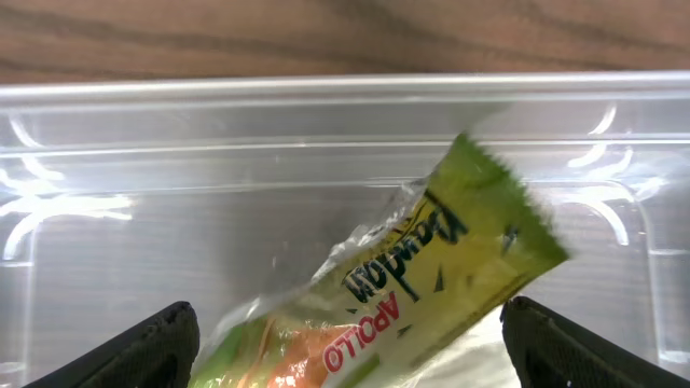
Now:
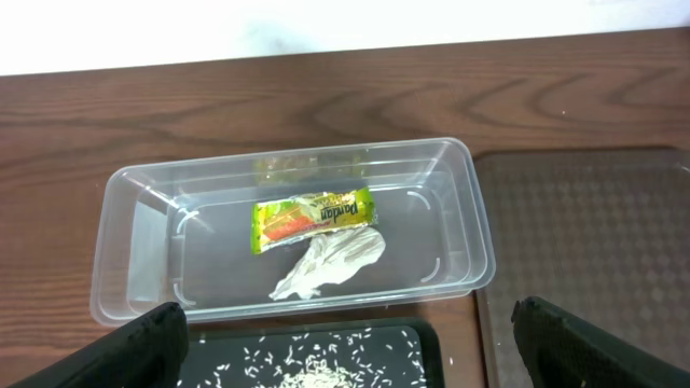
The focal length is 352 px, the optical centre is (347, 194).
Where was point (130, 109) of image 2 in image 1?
out of view
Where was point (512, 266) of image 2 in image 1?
out of view
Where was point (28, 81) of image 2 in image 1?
out of view
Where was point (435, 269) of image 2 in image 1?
out of view
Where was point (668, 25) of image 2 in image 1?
out of view
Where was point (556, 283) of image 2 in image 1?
out of view
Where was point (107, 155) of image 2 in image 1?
out of view
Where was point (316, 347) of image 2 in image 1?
out of view
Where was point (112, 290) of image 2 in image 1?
out of view
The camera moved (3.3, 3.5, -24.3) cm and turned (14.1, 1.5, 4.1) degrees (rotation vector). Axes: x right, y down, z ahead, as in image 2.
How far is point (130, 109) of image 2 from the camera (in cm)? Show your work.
In image 1: out of view, so can't triangulate
Depth by eye ≈ 44.9 cm
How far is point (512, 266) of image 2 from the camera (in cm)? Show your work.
In image 1: out of view, so can't triangulate
Depth by eye ≈ 37.6 cm
